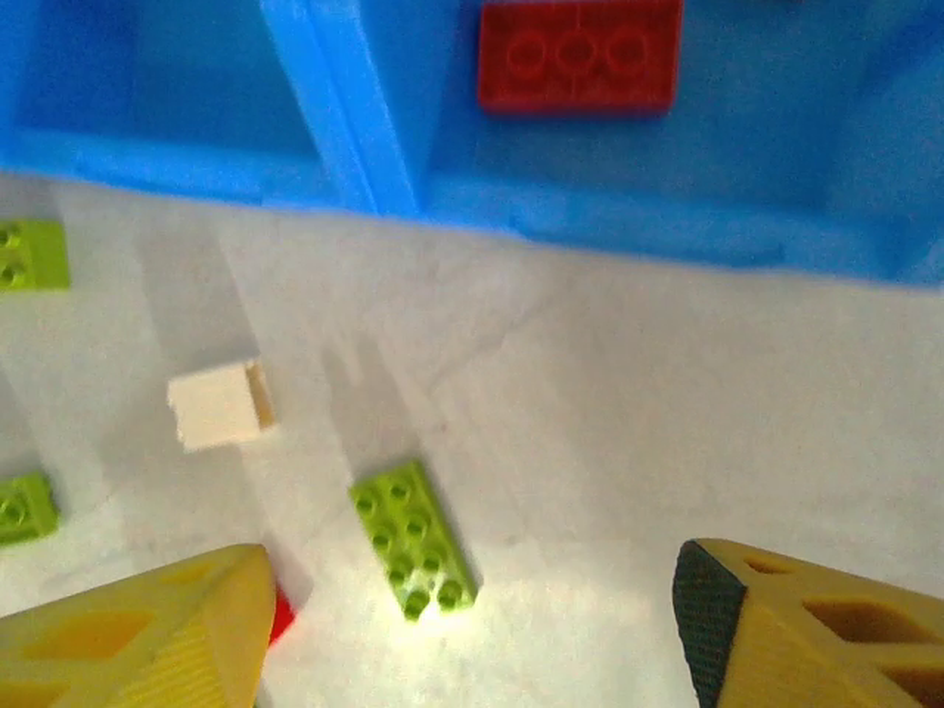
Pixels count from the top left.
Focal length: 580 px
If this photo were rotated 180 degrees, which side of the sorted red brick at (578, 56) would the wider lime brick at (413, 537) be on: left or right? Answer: right
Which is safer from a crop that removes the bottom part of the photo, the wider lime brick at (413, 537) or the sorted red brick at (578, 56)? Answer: the sorted red brick
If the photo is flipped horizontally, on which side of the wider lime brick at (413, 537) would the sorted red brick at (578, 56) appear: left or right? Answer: left
